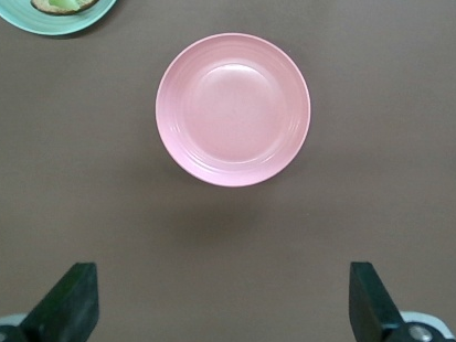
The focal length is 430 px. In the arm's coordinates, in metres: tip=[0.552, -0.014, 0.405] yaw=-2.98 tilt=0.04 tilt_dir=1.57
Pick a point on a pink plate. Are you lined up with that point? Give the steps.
Pink plate: pixel (234, 109)
Going straight down, the gripper lands at: (246, 118)
Gap right in the image: about -0.015 m
Gap up in the image: about 0.012 m
Image right, in the arm's axes = (cos(yaw), sin(yaw)) = (cos(-2.98), sin(-2.98)) = (-0.987, -0.161)
Image up, in the arm's axes = (-sin(yaw), cos(yaw)) = (0.161, -0.987)
Move = gap right * image right + gap up * image up = -0.015 * (-0.987, -0.161) + 0.012 * (0.161, -0.987) = (0.017, -0.009) m
Target = tip + move = (0.552, -0.014) + (0.017, -0.009) = (0.569, -0.023) m
Distance to move = sqrt(0.017^2 + (-0.009)^2) = 0.019 m
Lined up (within 0.02 m)? 0.019 < 0.02, so yes
